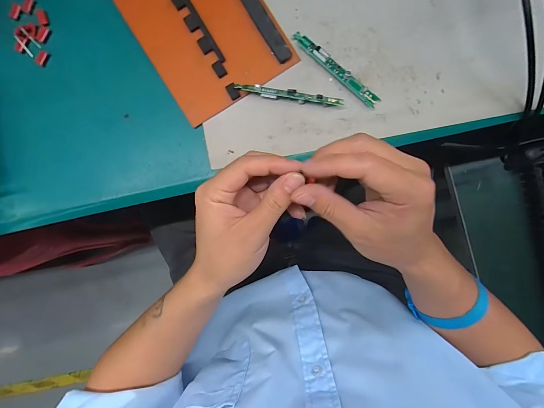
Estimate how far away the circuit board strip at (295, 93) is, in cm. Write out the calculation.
Endpoints: (233, 86), (343, 103)
Real span ≈ 11.3 cm
Span in pixels = √((343 − 233)² + (103 − 86)²) = 111 px
Focal length ≈ 290 px
Distance from the camera = focal length × real span / span in pixels = 290 × 11.3 / 111 = 29.5 cm
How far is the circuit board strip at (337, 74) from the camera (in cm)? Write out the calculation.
Endpoints: (294, 33), (375, 103)
Real span ≈ 10.8 cm
Span in pixels = √((375 − 294)² + (103 − 33)²) = 107 px
Distance from the camera = focal length × real span / span in pixels = 290 × 10.8 / 107 = 29.3 cm
